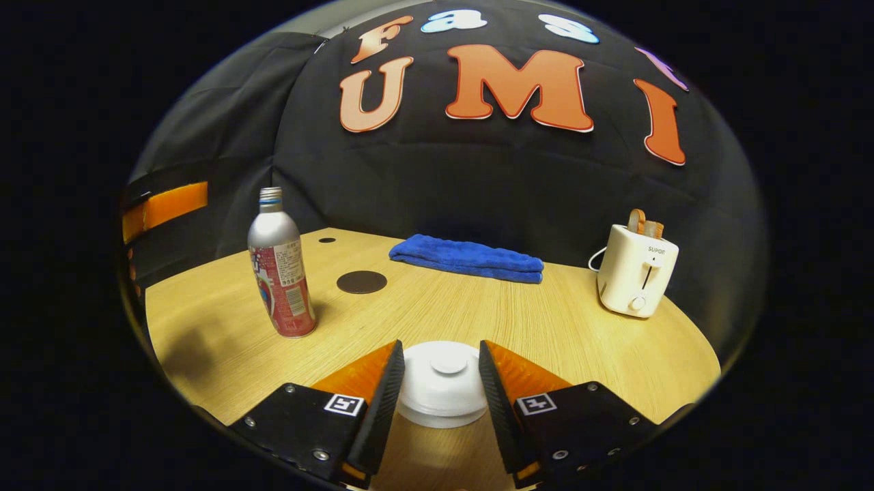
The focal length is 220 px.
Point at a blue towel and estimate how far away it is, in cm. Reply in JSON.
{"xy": [468, 258], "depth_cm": 52.4}
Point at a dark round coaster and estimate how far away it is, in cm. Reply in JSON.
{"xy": [361, 282], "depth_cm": 42.0}
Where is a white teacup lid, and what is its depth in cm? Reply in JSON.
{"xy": [444, 382], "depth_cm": 12.0}
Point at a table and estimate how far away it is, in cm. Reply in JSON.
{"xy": [567, 320], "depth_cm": 30.8}
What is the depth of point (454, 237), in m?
0.66
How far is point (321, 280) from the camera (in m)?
0.41
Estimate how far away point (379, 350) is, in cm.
13.1
